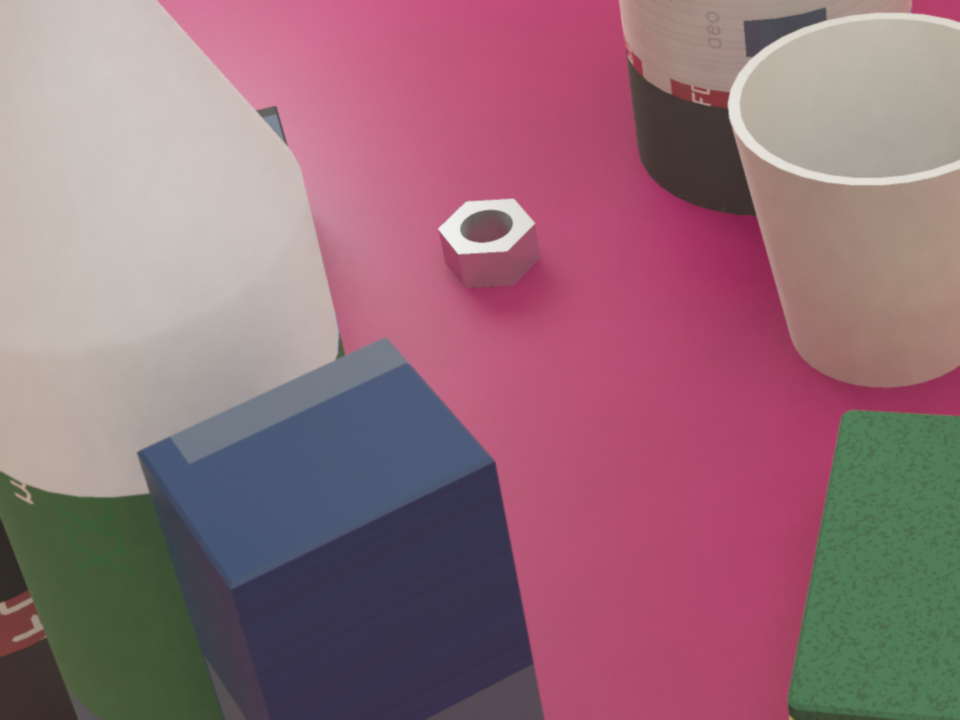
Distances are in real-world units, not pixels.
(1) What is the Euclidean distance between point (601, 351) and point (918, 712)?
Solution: About 19.1 cm
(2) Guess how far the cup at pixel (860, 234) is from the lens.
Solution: About 61.0 cm
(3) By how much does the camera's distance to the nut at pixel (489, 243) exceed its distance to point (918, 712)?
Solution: About 18.6 cm
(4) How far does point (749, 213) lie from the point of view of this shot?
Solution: About 72.2 cm
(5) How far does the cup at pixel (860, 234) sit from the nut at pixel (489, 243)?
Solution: About 13.7 cm
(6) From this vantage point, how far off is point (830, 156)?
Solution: About 67.2 cm
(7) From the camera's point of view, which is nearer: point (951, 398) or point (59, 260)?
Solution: Point (59, 260)
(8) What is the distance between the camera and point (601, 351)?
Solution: About 68.4 cm
